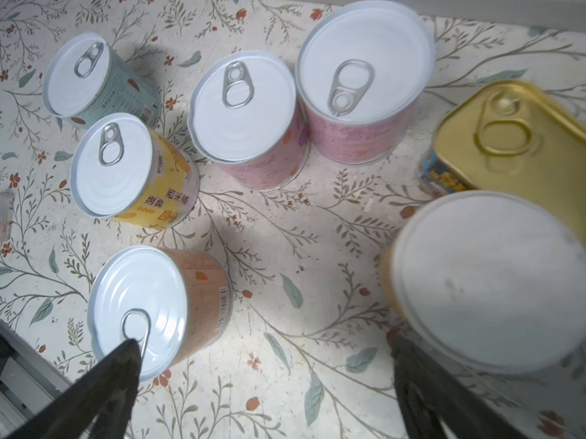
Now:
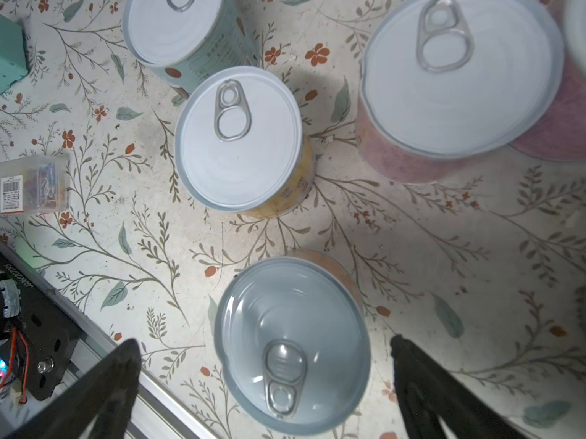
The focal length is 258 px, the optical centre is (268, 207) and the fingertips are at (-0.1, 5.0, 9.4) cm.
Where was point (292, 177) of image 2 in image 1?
[152, 187]
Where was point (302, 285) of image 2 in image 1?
[147, 265]
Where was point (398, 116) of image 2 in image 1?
[212, 139]
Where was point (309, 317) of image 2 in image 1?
[151, 289]
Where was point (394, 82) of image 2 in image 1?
[210, 116]
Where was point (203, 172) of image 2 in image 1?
[90, 191]
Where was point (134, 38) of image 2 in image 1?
[51, 98]
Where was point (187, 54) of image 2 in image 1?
[84, 107]
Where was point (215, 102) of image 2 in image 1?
[101, 139]
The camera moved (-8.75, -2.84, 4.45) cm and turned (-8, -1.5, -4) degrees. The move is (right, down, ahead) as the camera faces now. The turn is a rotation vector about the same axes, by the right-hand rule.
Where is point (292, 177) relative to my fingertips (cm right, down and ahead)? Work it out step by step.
In image 1: (152, 187)
Lens distortion: small
Without the rotation = (152, 187) rotated by (8, 1.5, 4) degrees = (160, 143)
Disparity in x = 160 - 292 = -132 px
Pixels from centre = 160 - 268 = -108 px
Depth = (focal length * move right - pixels from centre * move ahead) / disparity = (258 * (-8.75) - (-108) * 4.45) / (-132) = (-2257.5 - (-480.6)) / (-132) = -1776.9 / (-132) = 13.5 cm
Right of the camera = (x - centre x) * depth / focal length = (292 - 268) * 13.5 / 258 = 1.3 cm
Down from the camera = (y - centre y) * depth / focal length = (177 - 207) * 13.5 / 258 = -1.6 cm
Offset = (right, down, depth) - fingertips = (1.3, -1.6, 13.5) - (-0.1, 5.0, 9.4) = (1.4, -6.6, 4.1) cm
If I closed now, would that point be between the fingertips? no
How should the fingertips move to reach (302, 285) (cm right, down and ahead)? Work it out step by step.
In image 1: (147, 265)
Lens distortion: small
Without the rotation = (147, 265) rotated by (8, 1.5, 4) degrees = (155, 220)
Disparity in x = 155 - 302 = -147 px
Pixels from centre = 155 - 268 = -113 px
Depth = (focal length * move right - pixels from centre * move ahead) / disparity = (258 * (-8.75) - (-113) * 4.45) / (-147) = (-2257.5 - (-502.85)) / (-147) = -1754.65 / (-147) = 11.9 cm
Right of the camera ~ 1.6 cm
Down from the camera ~ 3.4 cm
Offset = (right, down, depth) - fingertips = (1.6, 3.4, 11.9) - (-0.1, 5.0, 9.4) = (1.7, -1.6, 2.5) cm
If I closed now, would that point be between the fingertips? no
